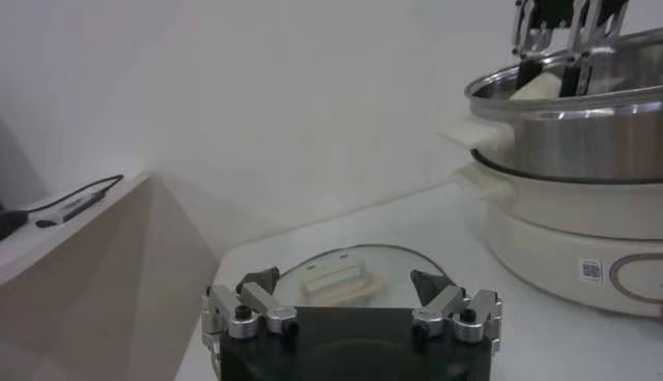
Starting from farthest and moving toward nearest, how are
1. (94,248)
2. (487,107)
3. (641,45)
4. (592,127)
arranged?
(94,248) > (641,45) > (487,107) > (592,127)

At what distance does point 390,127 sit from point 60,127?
584 millimetres

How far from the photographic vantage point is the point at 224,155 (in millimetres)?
629

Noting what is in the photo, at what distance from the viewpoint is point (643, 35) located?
410 millimetres

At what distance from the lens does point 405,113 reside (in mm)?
625

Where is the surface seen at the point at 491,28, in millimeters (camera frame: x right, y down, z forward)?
(272, -281, 581)

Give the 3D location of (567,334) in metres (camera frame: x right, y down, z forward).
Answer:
(0.225, 0.137, 0.324)

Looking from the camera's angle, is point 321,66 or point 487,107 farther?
point 321,66

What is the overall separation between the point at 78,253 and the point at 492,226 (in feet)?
2.48

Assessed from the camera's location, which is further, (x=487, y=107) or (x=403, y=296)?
(x=403, y=296)

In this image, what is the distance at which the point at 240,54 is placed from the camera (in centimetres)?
56.8

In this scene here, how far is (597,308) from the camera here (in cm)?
34.0

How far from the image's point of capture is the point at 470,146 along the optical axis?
1.064 feet

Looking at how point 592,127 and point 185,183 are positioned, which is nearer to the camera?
point 592,127

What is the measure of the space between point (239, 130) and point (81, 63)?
10.73 inches

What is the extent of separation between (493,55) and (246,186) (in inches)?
20.08

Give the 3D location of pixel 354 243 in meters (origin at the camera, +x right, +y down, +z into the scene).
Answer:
(0.037, 0.088, 0.577)

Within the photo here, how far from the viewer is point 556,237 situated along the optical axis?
1.069 feet

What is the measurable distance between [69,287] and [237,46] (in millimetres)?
600

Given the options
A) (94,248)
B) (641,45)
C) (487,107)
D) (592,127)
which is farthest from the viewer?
(94,248)

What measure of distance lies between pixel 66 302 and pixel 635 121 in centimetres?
94.8

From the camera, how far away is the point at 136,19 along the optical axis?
1.764 feet

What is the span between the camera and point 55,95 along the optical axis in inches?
22.42
